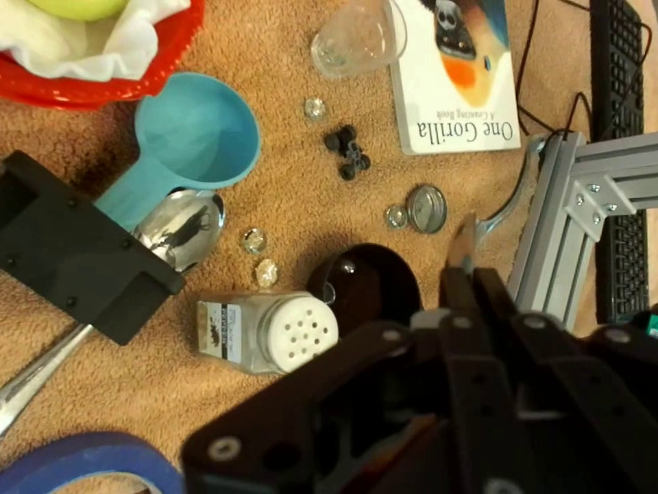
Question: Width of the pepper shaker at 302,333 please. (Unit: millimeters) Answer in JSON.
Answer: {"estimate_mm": 41}

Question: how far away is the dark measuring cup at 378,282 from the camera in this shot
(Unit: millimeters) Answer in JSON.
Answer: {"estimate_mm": 410}

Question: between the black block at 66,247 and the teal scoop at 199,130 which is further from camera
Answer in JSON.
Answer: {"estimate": "teal scoop"}

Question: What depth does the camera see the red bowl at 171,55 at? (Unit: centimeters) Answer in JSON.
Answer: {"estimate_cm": 26.8}

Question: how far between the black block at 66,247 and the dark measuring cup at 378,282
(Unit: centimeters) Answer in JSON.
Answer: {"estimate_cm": 23.1}

